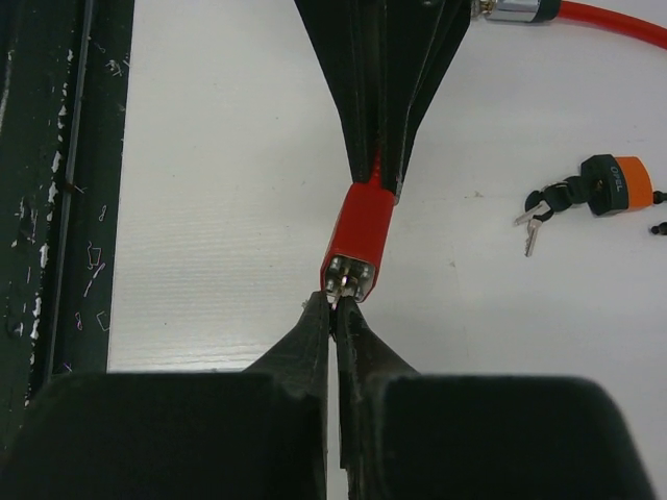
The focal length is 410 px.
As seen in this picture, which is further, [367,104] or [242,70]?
[242,70]

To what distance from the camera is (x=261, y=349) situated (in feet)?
0.884

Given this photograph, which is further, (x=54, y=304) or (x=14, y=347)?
(x=54, y=304)

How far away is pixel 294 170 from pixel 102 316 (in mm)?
170

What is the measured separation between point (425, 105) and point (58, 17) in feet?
1.088

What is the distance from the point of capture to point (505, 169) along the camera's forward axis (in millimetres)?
323

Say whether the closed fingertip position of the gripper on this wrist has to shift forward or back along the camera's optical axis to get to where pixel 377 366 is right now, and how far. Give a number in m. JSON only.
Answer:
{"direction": "back", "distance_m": 0.066}

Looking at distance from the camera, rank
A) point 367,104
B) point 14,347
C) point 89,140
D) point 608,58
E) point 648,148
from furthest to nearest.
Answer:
point 608,58 > point 648,148 > point 89,140 > point 14,347 > point 367,104

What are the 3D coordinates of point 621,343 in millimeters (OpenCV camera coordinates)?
(206, 64, 293)

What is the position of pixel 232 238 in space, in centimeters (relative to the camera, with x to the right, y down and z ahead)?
(-7.4, -1.2, 28.8)

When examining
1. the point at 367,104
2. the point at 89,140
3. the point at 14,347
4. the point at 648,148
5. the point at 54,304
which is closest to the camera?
the point at 367,104

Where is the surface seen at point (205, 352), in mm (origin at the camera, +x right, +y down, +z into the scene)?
(-86, 64, 266)

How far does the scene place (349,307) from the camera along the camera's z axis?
0.417ft

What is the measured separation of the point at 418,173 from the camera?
314 millimetres

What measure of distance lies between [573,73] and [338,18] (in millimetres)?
333

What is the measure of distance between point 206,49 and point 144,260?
18.0cm

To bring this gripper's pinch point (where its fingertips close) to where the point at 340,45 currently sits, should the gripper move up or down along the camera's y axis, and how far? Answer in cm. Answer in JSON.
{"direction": "up", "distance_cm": 7.9}

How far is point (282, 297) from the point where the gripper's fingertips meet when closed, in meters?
0.136

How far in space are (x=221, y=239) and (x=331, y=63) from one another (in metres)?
0.190

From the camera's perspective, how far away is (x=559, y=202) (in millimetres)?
304

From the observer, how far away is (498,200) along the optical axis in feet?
1.032

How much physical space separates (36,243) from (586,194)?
39.7 centimetres

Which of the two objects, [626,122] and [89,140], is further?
[626,122]

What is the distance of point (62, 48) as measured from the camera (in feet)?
1.034

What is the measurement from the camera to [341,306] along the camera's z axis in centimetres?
12.9

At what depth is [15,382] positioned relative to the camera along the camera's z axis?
0.250 m

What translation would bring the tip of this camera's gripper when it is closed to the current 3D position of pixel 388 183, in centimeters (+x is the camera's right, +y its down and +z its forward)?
(1.9, -4.4, -0.2)
